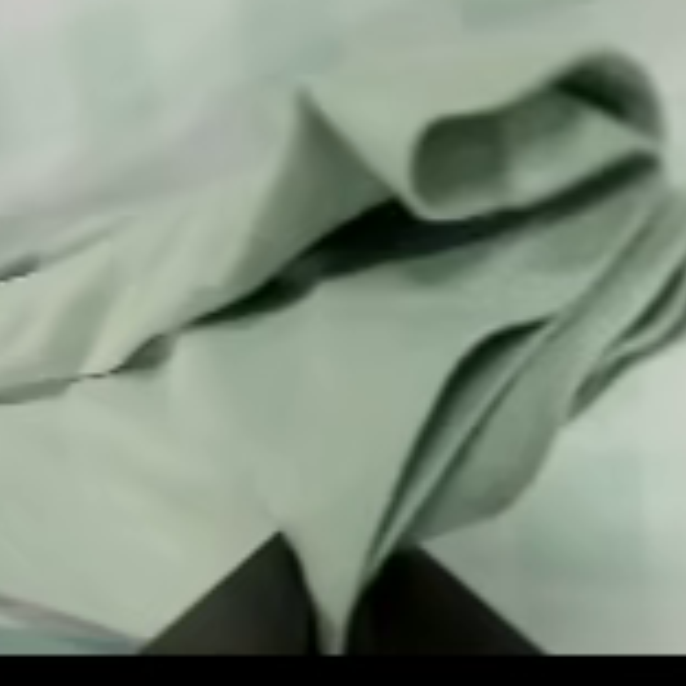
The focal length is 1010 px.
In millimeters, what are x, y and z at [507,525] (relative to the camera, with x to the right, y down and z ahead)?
(48, 53, 292)

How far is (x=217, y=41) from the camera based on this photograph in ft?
1.082

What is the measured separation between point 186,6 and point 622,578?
226 millimetres

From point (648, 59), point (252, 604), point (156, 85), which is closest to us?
point (252, 604)

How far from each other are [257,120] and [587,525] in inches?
6.33

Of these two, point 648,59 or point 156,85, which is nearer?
point 648,59

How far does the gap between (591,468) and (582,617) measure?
0.143ft

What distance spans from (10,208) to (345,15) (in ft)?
0.548

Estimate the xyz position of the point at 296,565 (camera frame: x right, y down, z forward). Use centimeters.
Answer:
(-0.8, 3.6, 16.4)

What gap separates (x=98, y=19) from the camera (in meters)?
0.357

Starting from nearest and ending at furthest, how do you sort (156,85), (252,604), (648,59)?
(252,604) → (648,59) → (156,85)

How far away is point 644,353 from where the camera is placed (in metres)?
0.265

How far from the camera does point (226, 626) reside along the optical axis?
138mm

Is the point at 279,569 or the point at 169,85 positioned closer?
the point at 279,569

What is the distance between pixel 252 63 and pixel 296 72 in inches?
0.72

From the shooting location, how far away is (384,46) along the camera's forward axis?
0.967 feet

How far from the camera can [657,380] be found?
10.36 inches

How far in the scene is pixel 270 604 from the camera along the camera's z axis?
146mm

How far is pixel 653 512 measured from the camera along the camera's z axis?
26.8cm

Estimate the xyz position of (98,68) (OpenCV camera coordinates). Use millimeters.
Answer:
(-87, -98, 359)

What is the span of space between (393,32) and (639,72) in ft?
0.245

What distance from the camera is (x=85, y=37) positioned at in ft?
1.182

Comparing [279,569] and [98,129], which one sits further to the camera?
[98,129]
